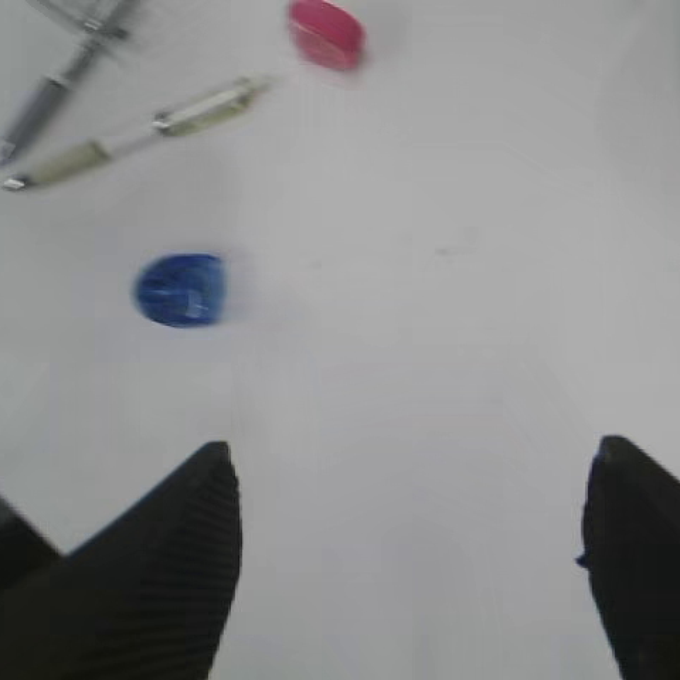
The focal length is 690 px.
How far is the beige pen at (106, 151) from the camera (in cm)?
37.1
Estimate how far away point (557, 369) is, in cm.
35.0
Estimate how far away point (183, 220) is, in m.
0.370
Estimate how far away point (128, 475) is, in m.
0.349
